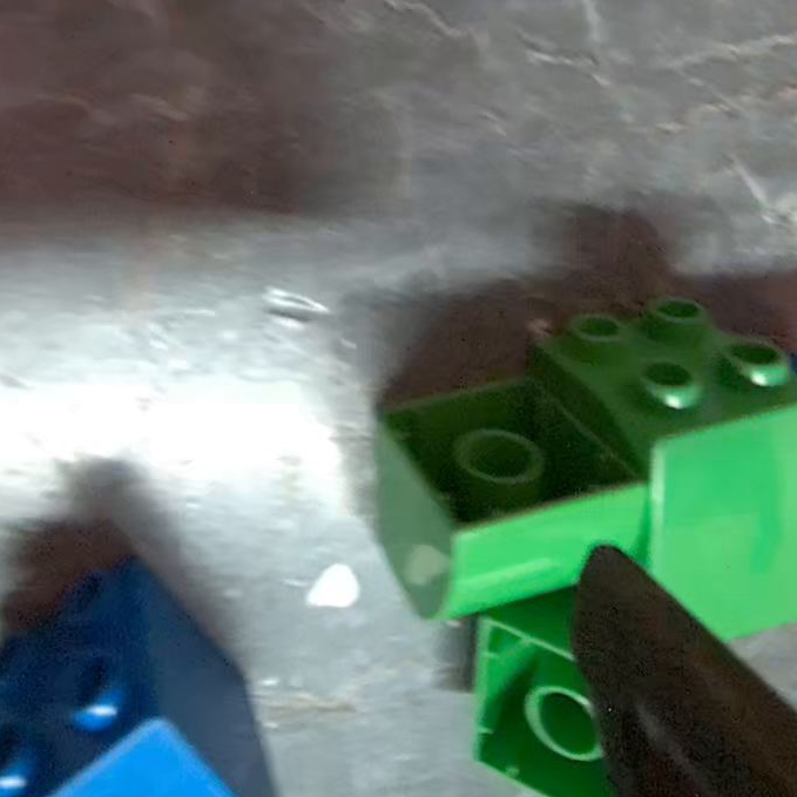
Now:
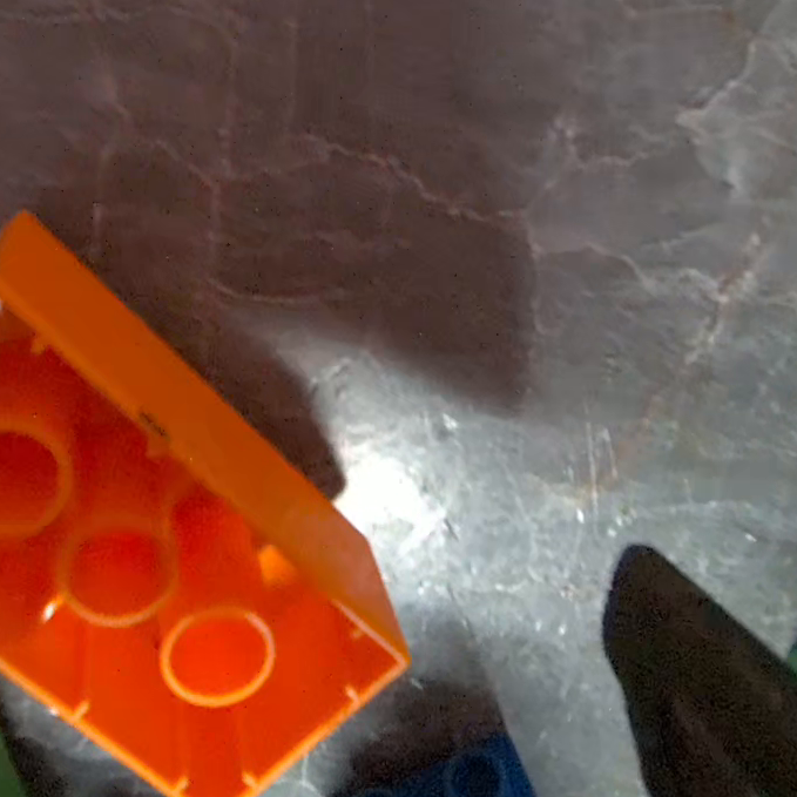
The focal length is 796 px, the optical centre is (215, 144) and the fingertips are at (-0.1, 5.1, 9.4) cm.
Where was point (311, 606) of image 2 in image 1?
out of view
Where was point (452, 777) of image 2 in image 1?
[72, 600]
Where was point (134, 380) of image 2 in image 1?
out of view
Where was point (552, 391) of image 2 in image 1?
[52, 233]
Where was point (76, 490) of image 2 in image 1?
out of view
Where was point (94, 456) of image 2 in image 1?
out of view
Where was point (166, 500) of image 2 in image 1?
out of view
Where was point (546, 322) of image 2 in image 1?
[21, 173]
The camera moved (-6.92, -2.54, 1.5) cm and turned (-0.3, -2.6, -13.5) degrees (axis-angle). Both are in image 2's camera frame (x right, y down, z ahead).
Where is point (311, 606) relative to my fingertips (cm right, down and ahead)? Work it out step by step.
Same point in image 1: out of view, so can't triangulate
Depth ≈ 9.6 cm
Right of the camera ≈ 1.2 cm
Down from the camera ≈ 5.2 cm
From the fingertips = (right, down, depth) - fingertips = (1.2, 5.2, 9.6) - (-0.1, 5.1, 9.4) = (1.3, 0.1, 0.2) cm
Is that point where the fingertips would close? yes
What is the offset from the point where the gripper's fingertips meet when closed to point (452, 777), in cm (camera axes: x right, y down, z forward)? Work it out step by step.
Same point in image 1: (72, 600)
Lens distortion: small
Corrected for the turn = (72, 600) rotated by (0.3, 2.6, 13.5) degrees = (9, 549)
Shift in x = 9 - 452 = -443 px
Pixels from centre = 9 - 215 = -206 px
Depth = (focal length · move right - pixels from centre · move ahead) / shift = (796 · (-6.92) - (-206) · 1.5) / (-443) = (-5508.32 - (-309)) / (-443) = -5199.32 / (-443) = 11.7 cm
Right of the camera ≈ 3.5 cm
Down from the camera ≈ 8.7 cm
From the fingertips = (right, down, depth) - fingertips = (3.5, 8.7, 11.7) - (-0.1, 5.1, 9.4) = (3.6, 3.6, 2.3) cm
Is that point where the fingertips would close? no
